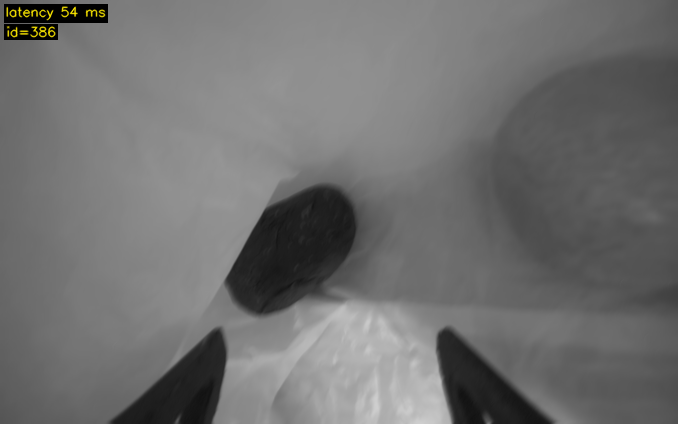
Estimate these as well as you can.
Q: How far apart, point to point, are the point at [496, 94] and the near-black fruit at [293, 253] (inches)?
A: Around 4.8 in.
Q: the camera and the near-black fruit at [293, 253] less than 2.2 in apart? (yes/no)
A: No.
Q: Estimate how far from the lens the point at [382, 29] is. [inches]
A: Around 5.9 in.
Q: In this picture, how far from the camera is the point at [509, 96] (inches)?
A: Around 4.4 in.
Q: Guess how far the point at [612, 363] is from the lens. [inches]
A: Around 3.5 in.
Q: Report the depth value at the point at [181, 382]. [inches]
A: Around 2.6 in.
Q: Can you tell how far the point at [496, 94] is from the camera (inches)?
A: Around 4.5 in.
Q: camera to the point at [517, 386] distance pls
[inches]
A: Around 4.1 in.
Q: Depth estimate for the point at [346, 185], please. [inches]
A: Around 6.1 in.
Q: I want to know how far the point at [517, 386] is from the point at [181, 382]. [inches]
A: Around 5.2 in.
